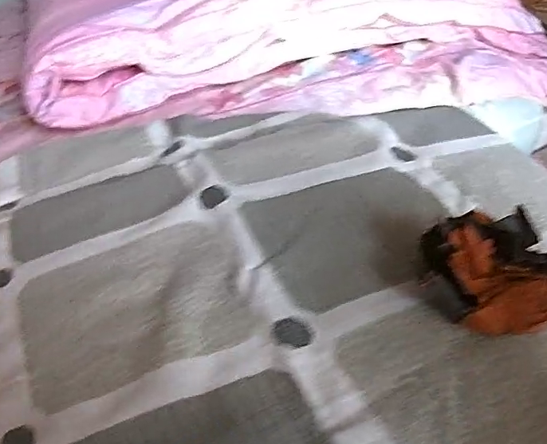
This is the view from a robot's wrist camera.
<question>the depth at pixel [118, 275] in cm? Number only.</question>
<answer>23.3</answer>
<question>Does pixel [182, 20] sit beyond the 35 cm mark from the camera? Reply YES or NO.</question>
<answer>YES</answer>
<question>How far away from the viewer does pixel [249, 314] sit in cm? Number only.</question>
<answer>21.1</answer>
